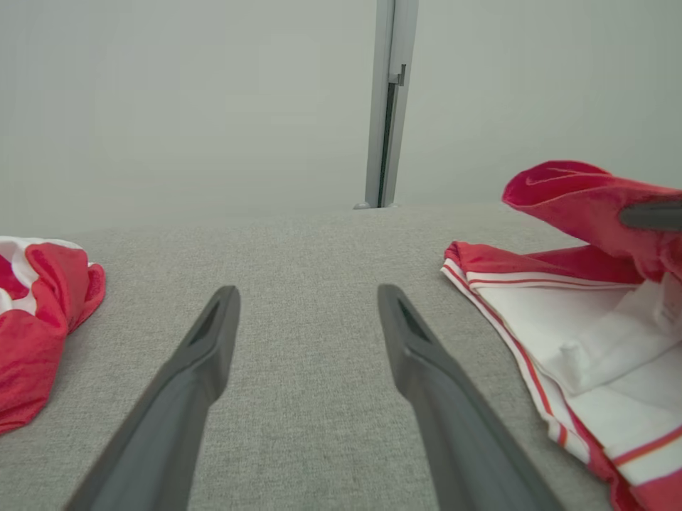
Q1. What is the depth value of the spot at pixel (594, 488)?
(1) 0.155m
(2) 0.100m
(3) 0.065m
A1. (1) 0.155m

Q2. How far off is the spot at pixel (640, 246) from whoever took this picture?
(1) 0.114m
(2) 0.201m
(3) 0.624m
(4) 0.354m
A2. (2) 0.201m

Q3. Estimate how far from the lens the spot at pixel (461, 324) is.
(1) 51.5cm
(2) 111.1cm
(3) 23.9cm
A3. (3) 23.9cm

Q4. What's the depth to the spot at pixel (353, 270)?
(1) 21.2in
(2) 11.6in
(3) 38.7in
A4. (2) 11.6in

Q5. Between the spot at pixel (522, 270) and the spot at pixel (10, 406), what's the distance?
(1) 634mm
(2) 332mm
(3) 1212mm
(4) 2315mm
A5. (2) 332mm

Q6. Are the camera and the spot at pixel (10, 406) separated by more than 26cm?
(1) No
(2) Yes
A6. (1) No

